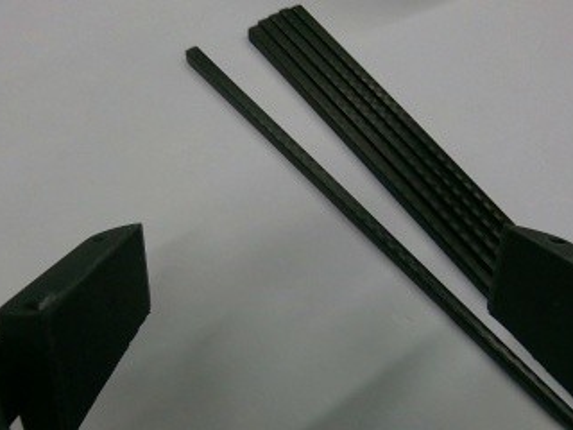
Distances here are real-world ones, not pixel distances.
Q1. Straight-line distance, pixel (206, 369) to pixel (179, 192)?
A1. about 6.1 cm

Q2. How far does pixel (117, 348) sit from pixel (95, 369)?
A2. about 0.7 cm

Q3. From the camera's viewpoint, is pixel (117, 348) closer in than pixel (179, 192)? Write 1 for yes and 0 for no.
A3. 1

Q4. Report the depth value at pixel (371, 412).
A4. about 11.0 cm

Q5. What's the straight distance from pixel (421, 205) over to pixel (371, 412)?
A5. about 7.1 cm

